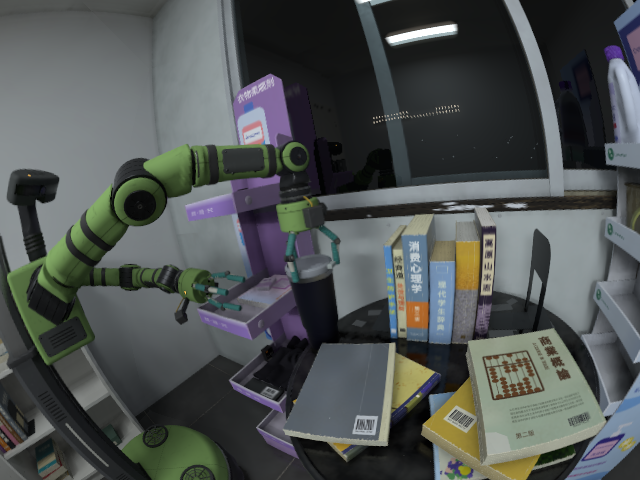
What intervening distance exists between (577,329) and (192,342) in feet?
6.569

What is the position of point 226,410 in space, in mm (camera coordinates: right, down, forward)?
(-514, 938, 1105)

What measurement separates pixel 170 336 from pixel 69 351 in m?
1.110

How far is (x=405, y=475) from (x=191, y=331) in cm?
160.4

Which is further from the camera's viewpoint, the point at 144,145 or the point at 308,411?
the point at 144,145

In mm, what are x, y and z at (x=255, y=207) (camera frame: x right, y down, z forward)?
(-162, -82, 617)

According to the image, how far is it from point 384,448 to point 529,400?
21.5cm

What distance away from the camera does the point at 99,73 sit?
2.738 ft

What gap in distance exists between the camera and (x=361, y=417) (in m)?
0.307

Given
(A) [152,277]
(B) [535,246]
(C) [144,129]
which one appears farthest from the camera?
(C) [144,129]

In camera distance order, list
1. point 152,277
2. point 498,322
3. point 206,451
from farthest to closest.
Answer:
point 206,451, point 152,277, point 498,322

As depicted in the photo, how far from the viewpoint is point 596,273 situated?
0.422 m

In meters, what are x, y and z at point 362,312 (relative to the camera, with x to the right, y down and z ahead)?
(0.116, 0.198, 0.666)

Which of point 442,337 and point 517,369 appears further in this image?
point 442,337

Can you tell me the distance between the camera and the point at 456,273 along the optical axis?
42.0 centimetres

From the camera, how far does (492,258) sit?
1.237 feet

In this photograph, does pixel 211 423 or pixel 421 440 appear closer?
pixel 421 440

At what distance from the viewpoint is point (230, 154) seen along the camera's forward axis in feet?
1.224

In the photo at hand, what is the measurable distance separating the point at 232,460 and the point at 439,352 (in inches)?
36.24

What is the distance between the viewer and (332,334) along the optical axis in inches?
20.93

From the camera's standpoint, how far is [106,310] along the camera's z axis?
98.5 cm

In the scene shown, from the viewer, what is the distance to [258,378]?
2.647ft

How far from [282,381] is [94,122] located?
1.601 meters
